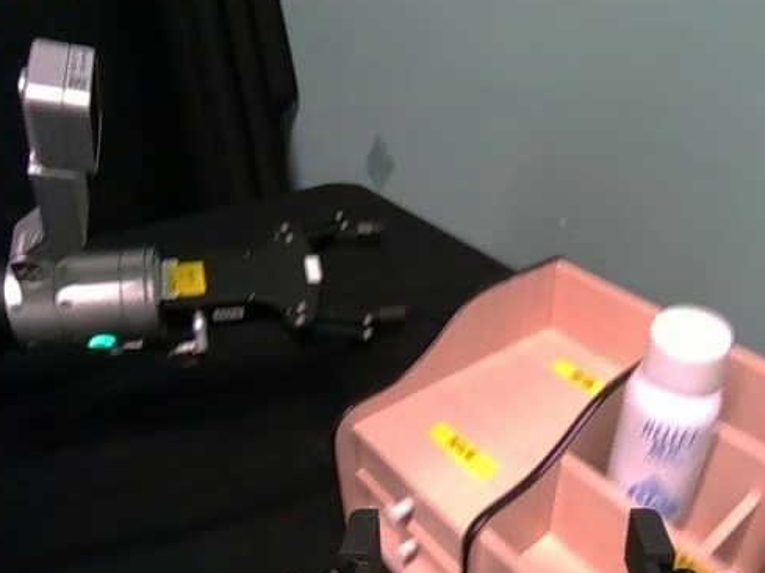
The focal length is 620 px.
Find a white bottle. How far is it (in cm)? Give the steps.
Position in the image: (673, 396)
Opposite edges: (624, 397), (715, 422)
Apparent span = √((715 - 624)² + (422 - 397)²) = 94 px
Real span ≈ 4.0 cm
Depth = focal length × real span / apparent span = 620 × 4.0 / 94 = 26.4 cm
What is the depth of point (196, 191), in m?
0.998
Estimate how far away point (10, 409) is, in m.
0.482
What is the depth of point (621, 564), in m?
0.307
